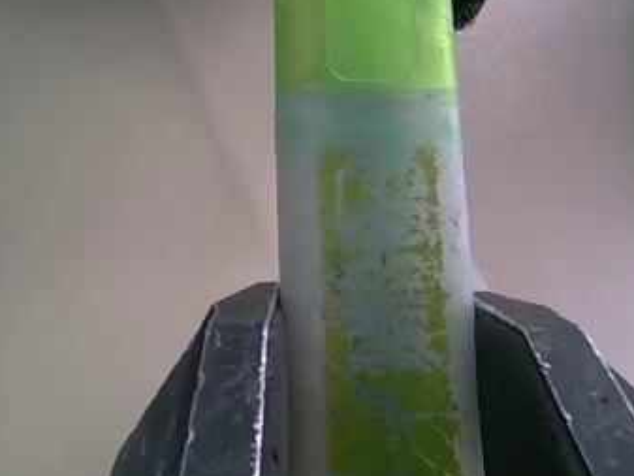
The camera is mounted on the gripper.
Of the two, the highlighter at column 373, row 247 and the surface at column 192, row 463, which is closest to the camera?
The surface at column 192, row 463 is the nearer one.
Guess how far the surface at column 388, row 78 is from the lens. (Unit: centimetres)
That's 9.0 centimetres.
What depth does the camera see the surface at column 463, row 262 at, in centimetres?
About 8.8 centimetres.
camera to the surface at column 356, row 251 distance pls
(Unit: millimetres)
The camera is 86 millimetres from the surface at column 356, row 251.
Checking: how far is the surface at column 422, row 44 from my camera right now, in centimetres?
9.2 centimetres or so.
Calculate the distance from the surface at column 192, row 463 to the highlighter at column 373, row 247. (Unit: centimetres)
roughly 3.4 centimetres
